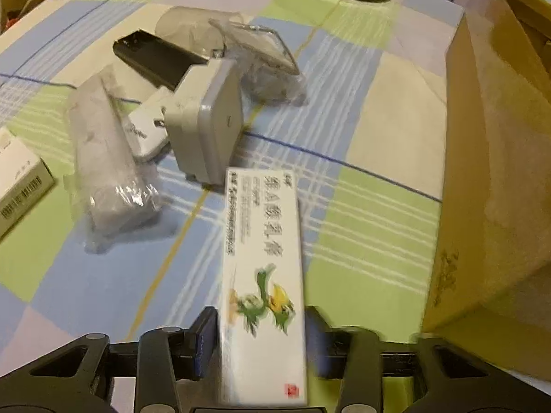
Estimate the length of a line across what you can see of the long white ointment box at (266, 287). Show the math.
Actual size ≈ 3.3 cm
Edge pixels: (221, 287), (303, 287)
Apparent size = 303 - 221 = 82 px
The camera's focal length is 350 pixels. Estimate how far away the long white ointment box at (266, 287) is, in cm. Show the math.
Distance from the camera = focal length · actual size / apparent size = 350 · 3.3 / 82 = 14.1 cm
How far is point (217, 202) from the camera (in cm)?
20.9
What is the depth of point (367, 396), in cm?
6.2
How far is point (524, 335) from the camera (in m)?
0.119
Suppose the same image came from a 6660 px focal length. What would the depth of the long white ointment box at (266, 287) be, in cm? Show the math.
Distance from the camera = focal length · actual size / apparent size = 6660 · 3.3 / 82 = 268.0 cm
